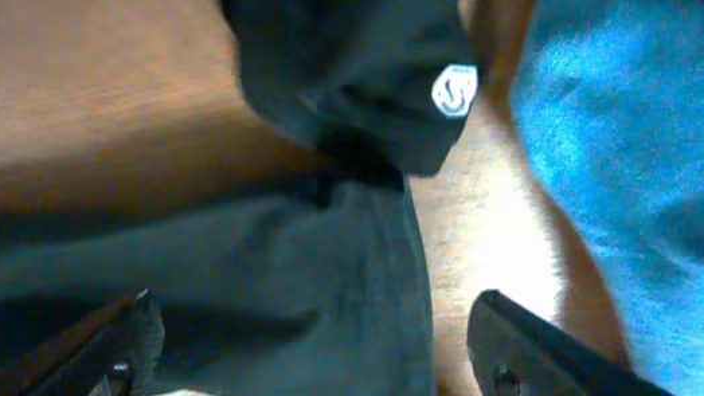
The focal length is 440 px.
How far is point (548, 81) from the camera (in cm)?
13.8
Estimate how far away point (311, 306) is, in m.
0.196
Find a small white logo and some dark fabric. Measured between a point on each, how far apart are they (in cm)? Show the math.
Small white logo: at (453, 93), depth ≈ 15.9 cm
Dark fabric: at (282, 273), depth ≈ 19.6 cm
Offset across the image ≈ 10.0 cm
Depth offset = 19.6 - 15.9 = 3.7 cm
Total distance = sqrt(offset across the image^2 + depth offset^2) = sqrt(10.0^2 + 3.7^2) = 10.7 cm
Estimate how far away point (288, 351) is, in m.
0.201
